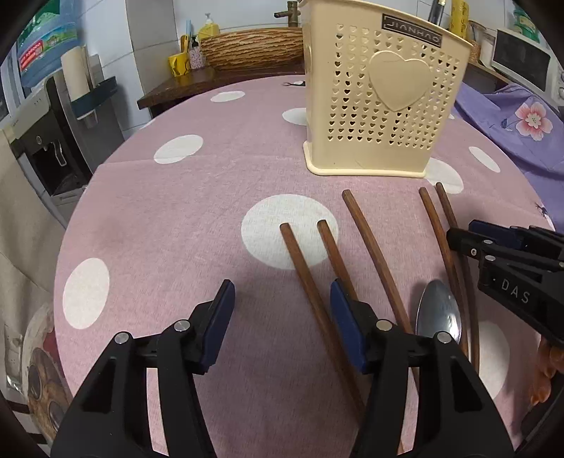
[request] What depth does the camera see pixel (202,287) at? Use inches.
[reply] approximately 5.1 in
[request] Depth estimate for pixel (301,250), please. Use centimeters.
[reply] approximately 14.5 cm
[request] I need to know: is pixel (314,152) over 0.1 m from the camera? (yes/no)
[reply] yes
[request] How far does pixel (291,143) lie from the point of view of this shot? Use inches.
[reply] approximately 9.1 in
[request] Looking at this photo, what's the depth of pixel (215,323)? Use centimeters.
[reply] approximately 7.9 cm
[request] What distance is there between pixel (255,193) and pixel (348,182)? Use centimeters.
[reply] approximately 8.3 cm
